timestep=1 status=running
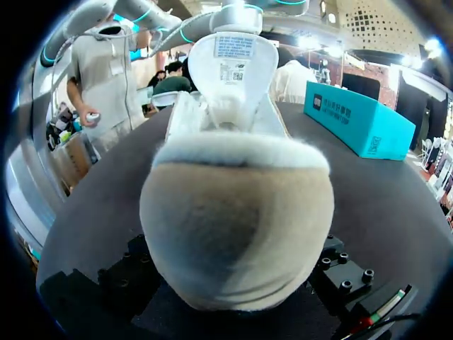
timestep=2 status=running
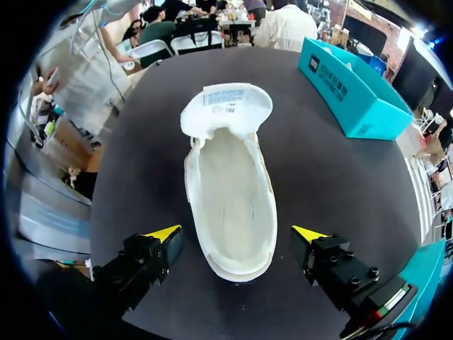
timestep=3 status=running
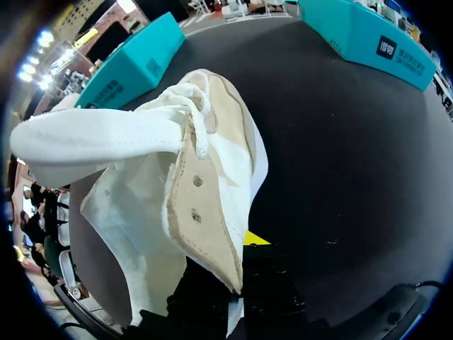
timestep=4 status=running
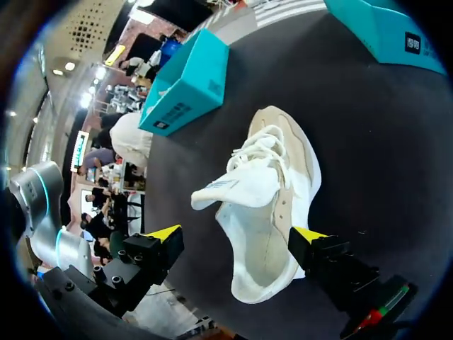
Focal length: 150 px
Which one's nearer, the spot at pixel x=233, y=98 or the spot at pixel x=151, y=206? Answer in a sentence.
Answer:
Pretty sure it's the spot at pixel x=233, y=98.
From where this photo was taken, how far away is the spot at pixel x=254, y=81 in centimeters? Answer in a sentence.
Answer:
The camera is 31.9 cm from the spot at pixel x=254, y=81.
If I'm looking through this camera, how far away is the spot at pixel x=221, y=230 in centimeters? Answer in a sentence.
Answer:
It's about 31.9 cm away.
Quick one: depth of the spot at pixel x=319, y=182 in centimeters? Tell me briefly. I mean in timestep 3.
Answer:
Roughly 14.0 cm from the viewpoint.
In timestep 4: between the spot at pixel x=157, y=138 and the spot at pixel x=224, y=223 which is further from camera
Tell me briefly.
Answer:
Probably the spot at pixel x=157, y=138.
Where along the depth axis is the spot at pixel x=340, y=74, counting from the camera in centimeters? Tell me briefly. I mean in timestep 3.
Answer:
Roughly 16.5 cm.
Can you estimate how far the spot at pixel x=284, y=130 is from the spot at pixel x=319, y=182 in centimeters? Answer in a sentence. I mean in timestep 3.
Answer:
The distance is about 7.2 cm.
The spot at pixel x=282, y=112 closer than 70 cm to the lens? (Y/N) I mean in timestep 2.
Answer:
Y.
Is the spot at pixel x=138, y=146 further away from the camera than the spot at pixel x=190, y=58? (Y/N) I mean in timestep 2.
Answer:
N.
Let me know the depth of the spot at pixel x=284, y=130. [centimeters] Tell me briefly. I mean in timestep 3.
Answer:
16.4 cm or so.
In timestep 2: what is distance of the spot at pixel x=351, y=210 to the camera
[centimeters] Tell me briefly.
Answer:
About 22.0 cm.
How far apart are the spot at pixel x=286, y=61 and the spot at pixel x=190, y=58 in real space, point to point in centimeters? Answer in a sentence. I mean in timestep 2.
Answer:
I get 40.4 cm.
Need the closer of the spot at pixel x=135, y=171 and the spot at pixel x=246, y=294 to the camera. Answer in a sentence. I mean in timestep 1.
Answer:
The closer one is the spot at pixel x=246, y=294.
